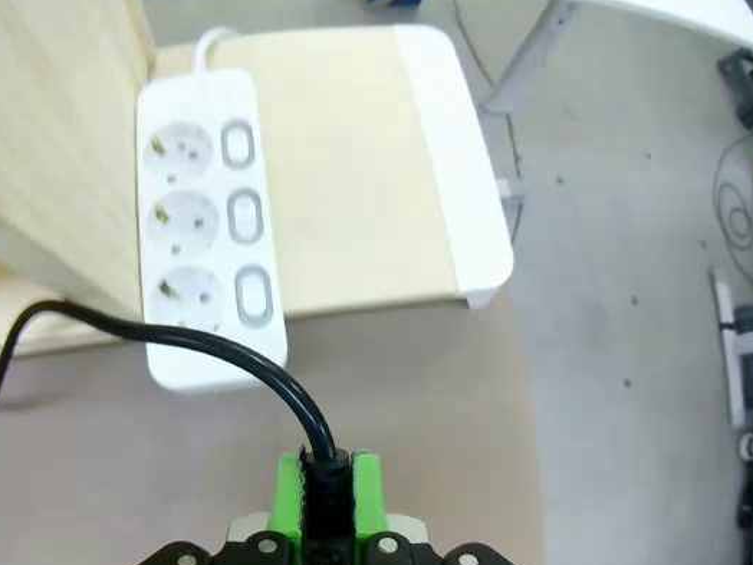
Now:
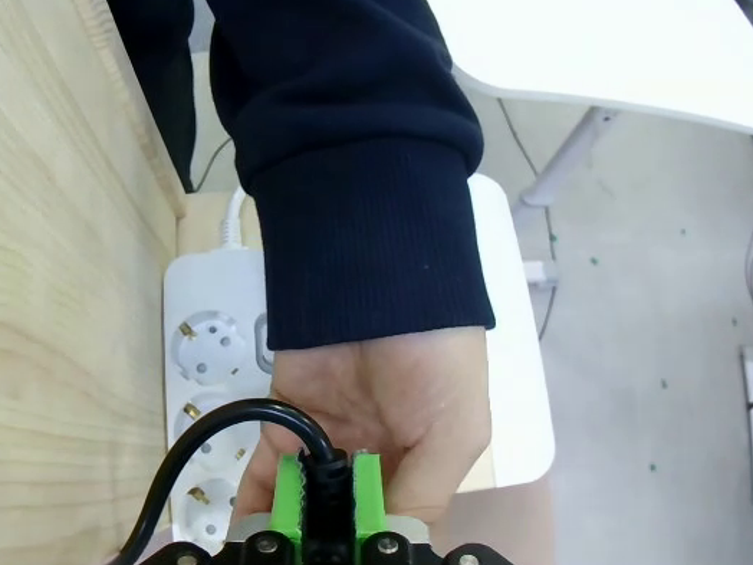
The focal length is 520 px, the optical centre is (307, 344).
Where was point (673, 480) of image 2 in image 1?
[647, 396]
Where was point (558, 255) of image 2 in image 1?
[523, 173]
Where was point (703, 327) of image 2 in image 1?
[671, 247]
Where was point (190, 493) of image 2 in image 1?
[160, 290]
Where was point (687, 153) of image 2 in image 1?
[652, 82]
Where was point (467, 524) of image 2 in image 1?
[436, 349]
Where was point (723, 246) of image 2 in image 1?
[690, 172]
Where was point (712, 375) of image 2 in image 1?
[682, 295]
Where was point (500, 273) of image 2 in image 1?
[450, 105]
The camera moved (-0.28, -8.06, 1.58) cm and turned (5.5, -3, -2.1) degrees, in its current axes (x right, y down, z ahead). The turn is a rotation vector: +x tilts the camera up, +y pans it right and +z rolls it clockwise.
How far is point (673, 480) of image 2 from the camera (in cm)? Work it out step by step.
In image 1: (647, 396)
Lens distortion: too large to triangulate
Depth ~ 119.5 cm
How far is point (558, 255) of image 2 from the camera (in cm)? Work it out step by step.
In image 1: (523, 173)
Lens distortion: too large to triangulate
Depth ~ 133.6 cm
